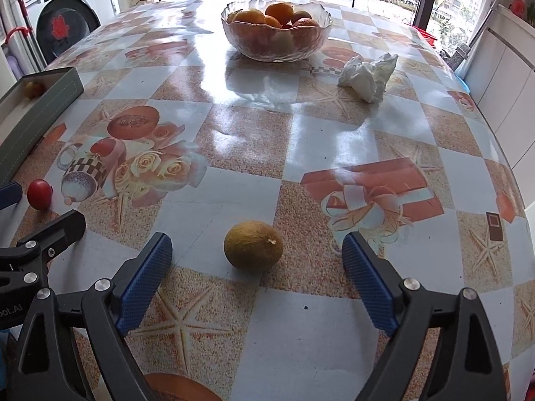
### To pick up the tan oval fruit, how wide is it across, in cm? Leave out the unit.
2.7

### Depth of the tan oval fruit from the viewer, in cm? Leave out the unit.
9.7

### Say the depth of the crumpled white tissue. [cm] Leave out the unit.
16.2

